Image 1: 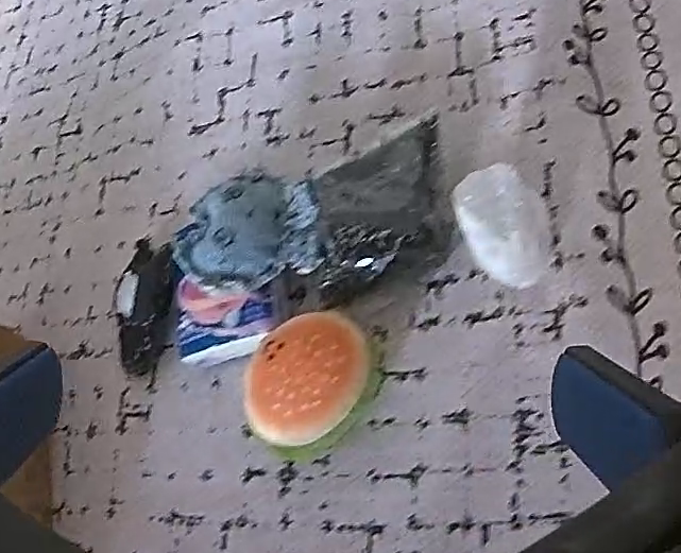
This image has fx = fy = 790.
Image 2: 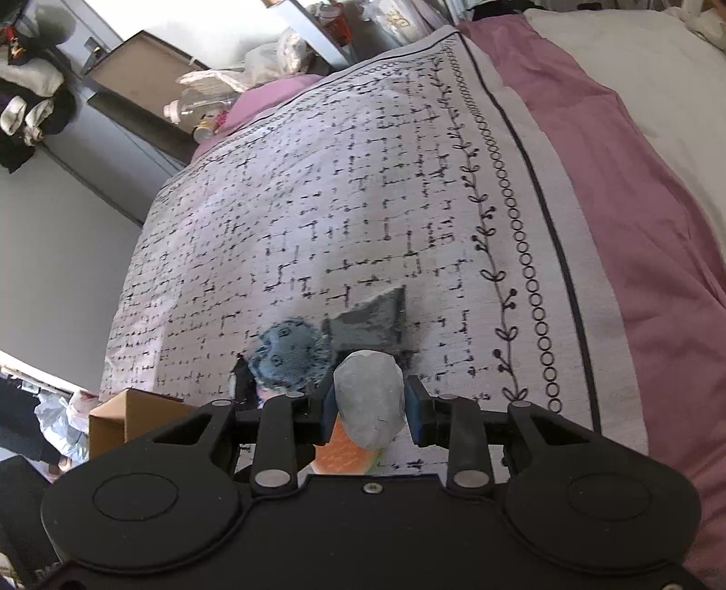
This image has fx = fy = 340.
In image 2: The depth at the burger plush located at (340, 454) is 20.8 cm.
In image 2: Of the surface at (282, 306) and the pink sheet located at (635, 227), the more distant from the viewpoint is the surface at (282, 306).
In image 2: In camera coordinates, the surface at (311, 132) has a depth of 45.4 cm.
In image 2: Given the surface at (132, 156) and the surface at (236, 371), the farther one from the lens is the surface at (132, 156).
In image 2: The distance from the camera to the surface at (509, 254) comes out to 25.3 cm.
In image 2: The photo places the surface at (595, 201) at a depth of 22.7 cm.
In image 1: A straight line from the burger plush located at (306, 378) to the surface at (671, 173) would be 17.6 cm long.
